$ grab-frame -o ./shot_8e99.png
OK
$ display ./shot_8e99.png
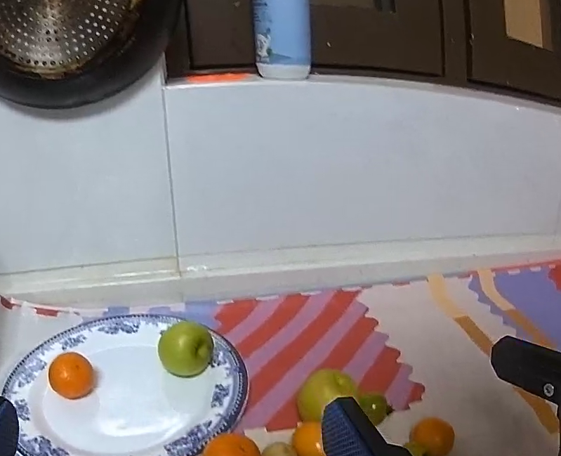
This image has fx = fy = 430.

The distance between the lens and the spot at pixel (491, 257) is 56.5 cm.
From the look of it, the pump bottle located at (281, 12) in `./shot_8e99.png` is 40.9 cm from the camera.
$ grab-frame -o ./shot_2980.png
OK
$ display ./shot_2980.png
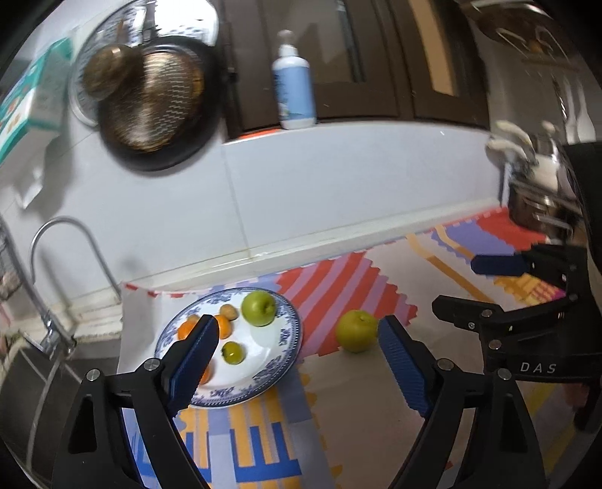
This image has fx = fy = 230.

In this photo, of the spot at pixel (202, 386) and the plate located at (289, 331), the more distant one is the plate located at (289, 331).
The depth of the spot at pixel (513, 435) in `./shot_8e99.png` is 30.9 cm.
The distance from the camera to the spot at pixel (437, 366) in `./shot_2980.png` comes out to 6.7 cm.
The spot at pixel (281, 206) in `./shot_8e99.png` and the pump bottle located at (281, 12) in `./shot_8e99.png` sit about 21.1 cm from each other.
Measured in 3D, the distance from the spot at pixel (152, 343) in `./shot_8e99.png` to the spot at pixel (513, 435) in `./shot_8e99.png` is 36.2 cm.
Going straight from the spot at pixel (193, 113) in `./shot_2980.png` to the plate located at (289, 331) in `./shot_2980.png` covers 32.3 cm.
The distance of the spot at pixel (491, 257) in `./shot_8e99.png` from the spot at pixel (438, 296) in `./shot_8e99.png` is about 11.9 cm.
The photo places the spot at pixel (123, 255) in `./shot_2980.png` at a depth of 34.9 cm.
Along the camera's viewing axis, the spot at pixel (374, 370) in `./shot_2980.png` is 22.6 cm out.
